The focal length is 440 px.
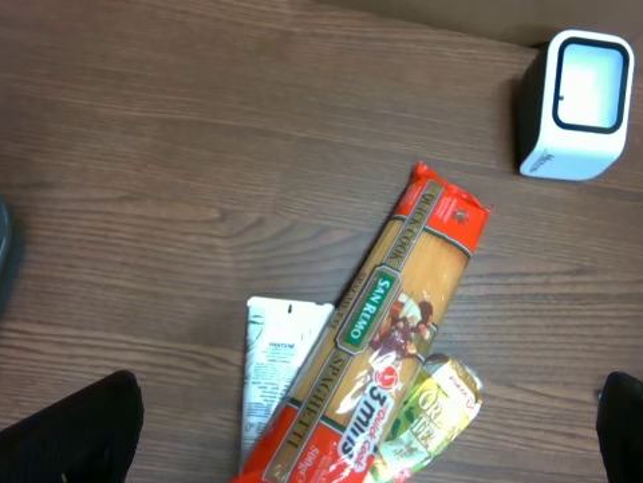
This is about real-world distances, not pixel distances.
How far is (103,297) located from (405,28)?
1.344ft

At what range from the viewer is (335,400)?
1.015 feet

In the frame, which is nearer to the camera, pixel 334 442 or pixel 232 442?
pixel 334 442

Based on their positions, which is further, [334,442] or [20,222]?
[20,222]

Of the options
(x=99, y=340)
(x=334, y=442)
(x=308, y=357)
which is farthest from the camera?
(x=99, y=340)

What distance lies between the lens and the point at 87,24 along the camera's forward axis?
0.460 m

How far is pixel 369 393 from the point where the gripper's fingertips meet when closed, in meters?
0.232

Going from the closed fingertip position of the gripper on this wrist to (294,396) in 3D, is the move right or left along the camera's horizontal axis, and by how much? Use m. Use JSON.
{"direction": "left", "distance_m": 0.028}

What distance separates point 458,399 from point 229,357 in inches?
7.64

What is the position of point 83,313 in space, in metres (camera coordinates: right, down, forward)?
(-0.199, 0.061, 0.386)

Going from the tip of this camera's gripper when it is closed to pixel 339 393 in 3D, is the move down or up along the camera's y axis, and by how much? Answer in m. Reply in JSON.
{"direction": "down", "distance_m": 0.075}

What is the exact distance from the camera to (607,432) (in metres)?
0.080

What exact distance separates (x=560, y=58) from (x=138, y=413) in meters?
0.437

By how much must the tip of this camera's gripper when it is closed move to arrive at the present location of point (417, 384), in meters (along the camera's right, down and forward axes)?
(0.068, 0.079, 0.244)

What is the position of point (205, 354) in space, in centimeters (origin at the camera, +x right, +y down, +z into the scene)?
(-9.7, 9.6, 38.1)

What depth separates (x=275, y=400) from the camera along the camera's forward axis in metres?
0.347

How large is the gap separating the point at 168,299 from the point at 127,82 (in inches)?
8.70

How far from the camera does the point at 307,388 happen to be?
1.049 ft

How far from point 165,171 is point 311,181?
136 mm

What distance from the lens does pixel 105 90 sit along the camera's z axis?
1.450ft

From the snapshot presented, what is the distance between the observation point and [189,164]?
16.76 inches

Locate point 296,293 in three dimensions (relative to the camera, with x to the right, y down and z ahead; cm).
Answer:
(-2.1, 4.7, 39.8)

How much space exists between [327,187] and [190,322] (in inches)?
6.89

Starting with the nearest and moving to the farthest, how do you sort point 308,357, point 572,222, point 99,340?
point 308,357 < point 99,340 < point 572,222

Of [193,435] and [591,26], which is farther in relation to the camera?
[591,26]

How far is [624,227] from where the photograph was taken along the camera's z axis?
432 millimetres

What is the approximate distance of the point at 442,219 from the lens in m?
0.382
